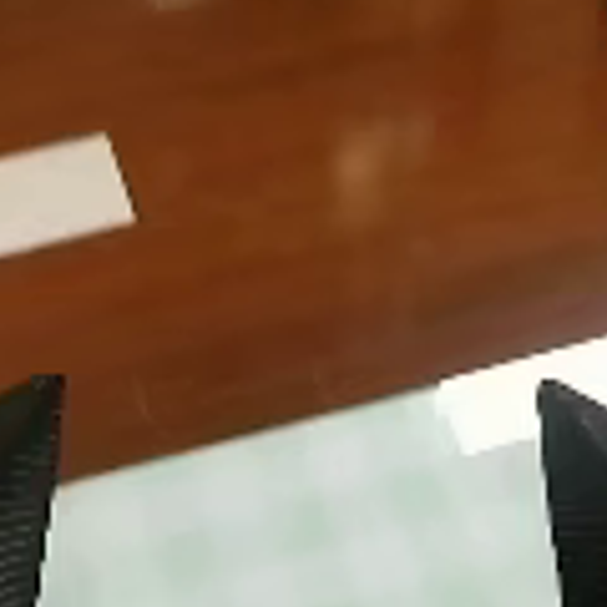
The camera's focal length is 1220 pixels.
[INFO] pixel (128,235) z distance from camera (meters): 0.980
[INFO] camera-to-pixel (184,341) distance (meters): 0.901
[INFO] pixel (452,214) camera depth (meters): 0.985
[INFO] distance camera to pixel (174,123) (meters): 1.079
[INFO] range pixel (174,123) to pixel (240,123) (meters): 0.059
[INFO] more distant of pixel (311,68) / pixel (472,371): pixel (311,68)
